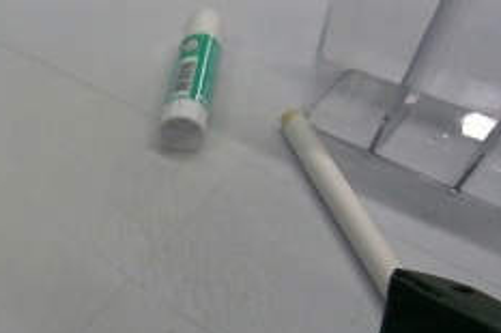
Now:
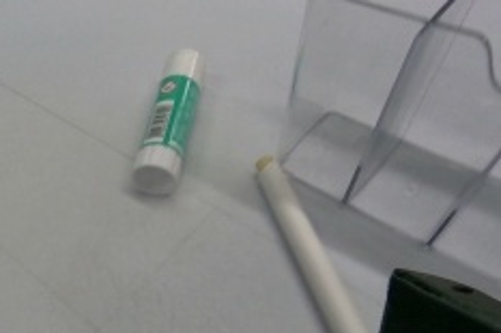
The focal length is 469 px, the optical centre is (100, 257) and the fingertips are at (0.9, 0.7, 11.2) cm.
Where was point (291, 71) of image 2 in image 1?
[317, 31]
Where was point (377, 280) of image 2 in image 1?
[408, 223]
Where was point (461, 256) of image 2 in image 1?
[488, 198]
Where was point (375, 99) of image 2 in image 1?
[397, 58]
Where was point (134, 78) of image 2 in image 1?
[152, 42]
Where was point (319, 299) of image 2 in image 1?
[354, 240]
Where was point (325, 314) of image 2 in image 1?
[361, 254]
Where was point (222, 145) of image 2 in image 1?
[244, 102]
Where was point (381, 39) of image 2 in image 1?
out of view
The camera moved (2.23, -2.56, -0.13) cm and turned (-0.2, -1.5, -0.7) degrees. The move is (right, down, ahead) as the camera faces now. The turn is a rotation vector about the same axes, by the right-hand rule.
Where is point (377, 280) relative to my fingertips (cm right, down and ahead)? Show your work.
Same point in image 1: (408, 223)
Lens distortion: small
Corrected for the turn = (408, 223) rotated by (0.2, 1.5, 0.7) degrees = (426, 225)
Parallax in y = 225 − 280 = -55 px
Pixels from centre = 225 − 257 = -32 px
Depth = (focal length × move down − pixels from centre × move ahead) / parallax = (469 × (-2.56) − (-32) × (-0.13)) / (-55) = (-1200.64 − 4.16) / (-55) = -1204.8 / (-55) = 21.9 cm
Right of the camera = (x − centre x) × depth / focal length = (377 − 100) × 21.9 / 469 = 12.9 cm
Down from the camera = (y − centre y) × depth / focal length = (280 − 257) × 21.9 / 469 = 1.1 cm
Offset = (right, down, depth) − fingertips = (12.9, 1.1, 21.9) − (0.9, 0.7, 11.2) = (12.0, 0.4, 10.7) cm
Is that point where the fingertips would close? no
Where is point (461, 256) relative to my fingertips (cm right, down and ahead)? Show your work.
Same point in image 1: (488, 198)
Lens distortion: small
Corrected for the turn = (488, 198) rotated by (0.2, 1.5, 0.7) degrees = (510, 200)
Parallax in y = 200 − 256 = -56 px
Pixels from centre = 200 − 257 = -57 px
Depth = (focal length × move down − pixels from centre × move ahead) / parallax = (469 × (-2.56) − (-57) × (-0.13)) / (-56) = (-1200.64 − 7.41) / (-56) = -1208.05 / (-56) = 21.6 cm
Right of the camera ≈ 16.8 cm
Down from the camera ≈ 0.0 cm
Offset = (right, down, depth) − fingertips = (16.8, 0.0, 21.6) − (0.9, 0.7, 11.2) = (15.9, -0.7, 10.4) cm
Is that point where the fingertips would close? no
